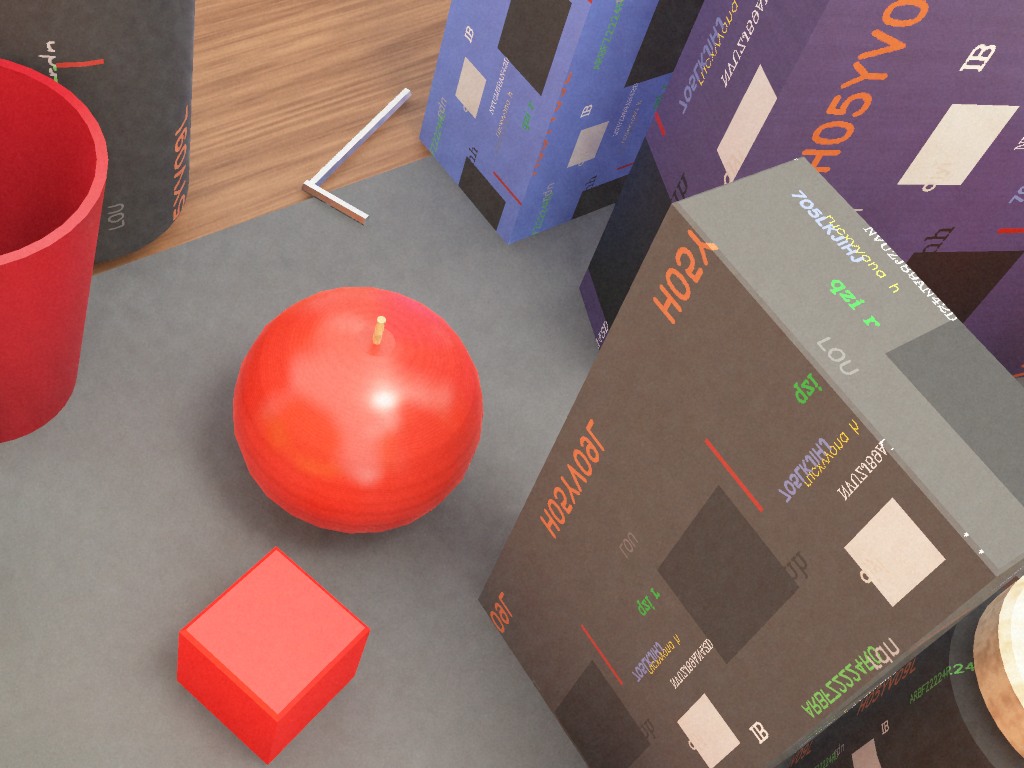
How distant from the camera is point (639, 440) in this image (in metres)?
0.285

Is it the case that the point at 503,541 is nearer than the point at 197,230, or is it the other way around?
the point at 503,541

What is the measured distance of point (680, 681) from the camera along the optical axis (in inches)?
12.08

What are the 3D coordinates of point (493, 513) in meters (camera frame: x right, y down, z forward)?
(-0.006, 0.044, 0.413)

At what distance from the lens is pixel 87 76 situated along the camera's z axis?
36.0 cm

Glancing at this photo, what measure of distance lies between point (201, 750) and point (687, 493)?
16.6cm

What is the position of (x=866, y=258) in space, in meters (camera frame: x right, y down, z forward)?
(0.073, -0.026, 0.249)

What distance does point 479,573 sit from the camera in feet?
1.306

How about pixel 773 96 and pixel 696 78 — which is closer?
pixel 773 96

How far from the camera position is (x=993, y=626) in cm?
28.7

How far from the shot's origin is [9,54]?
34.8 cm

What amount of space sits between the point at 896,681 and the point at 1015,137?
0.174 meters

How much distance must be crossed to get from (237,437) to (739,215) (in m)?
0.185

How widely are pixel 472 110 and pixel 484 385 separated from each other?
11.1 centimetres

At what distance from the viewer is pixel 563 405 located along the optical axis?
1.467 feet

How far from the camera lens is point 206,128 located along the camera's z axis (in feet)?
1.599

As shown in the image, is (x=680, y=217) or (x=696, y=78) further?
(x=696, y=78)
